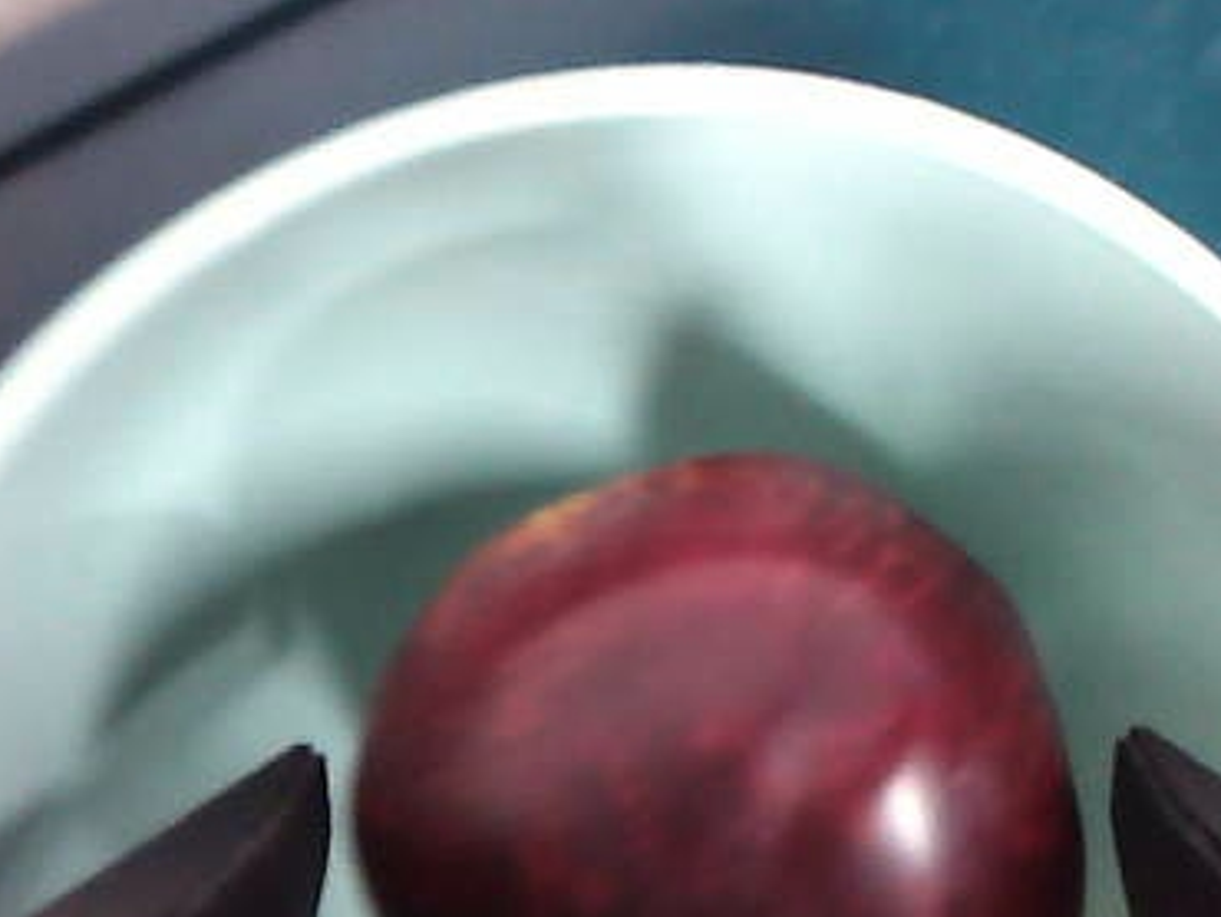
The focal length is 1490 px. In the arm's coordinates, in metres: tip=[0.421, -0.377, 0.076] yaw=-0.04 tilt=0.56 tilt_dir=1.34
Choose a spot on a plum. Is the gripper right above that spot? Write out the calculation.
Plum: at (724, 826)
Spot straight below the gripper: (740, 781)
Offset right in the image ≈ -0.004 m
Offset up in the image ≈ -0.002 m
Image right, in the arm's axes = (cos(yaw), sin(yaw)) = (cos(-0.04), sin(-0.04)) = (0.999, -0.040)
Image up, in the arm's axes = (-sin(yaw), cos(yaw)) = (0.040, 0.999)
Move = offset right × image right + offset up × image up = -0.004 × (0.999, -0.040) + (-0.002) × (0.040, 0.999) = (-0.004, -0.002) m
New position = tip + move = (0.421, -0.377) + (-0.004, -0.002) = (0.417, -0.379) m
Distance to move = √((-0.004)² + (-0.002)²) = 0.004 m
Lined up (within 0.02 m)? 0.004 < 0.02, so yes
